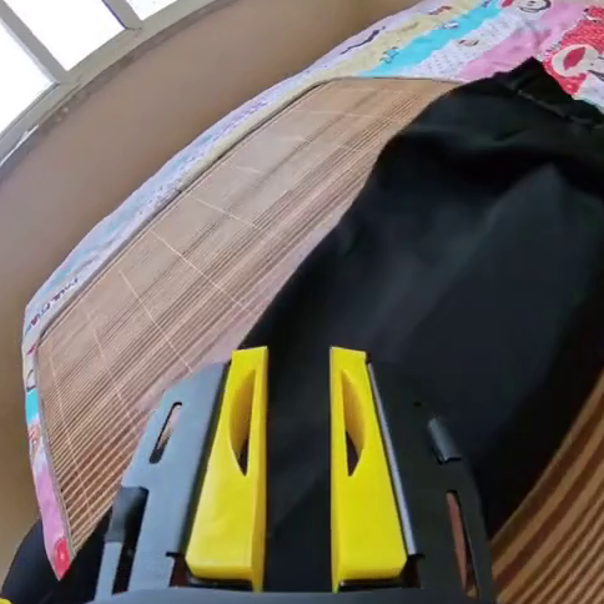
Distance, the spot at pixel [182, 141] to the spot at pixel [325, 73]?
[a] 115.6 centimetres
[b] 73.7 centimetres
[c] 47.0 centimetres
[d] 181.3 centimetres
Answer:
b
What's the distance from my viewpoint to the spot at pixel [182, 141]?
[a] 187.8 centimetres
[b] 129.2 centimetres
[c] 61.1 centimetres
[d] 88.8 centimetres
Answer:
b
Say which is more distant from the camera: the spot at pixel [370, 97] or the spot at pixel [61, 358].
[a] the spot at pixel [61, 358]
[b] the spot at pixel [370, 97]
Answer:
b
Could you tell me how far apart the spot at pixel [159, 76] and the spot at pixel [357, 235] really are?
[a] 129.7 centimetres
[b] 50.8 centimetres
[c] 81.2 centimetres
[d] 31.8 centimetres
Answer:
a
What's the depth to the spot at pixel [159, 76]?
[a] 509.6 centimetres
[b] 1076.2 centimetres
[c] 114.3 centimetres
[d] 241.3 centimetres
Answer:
c
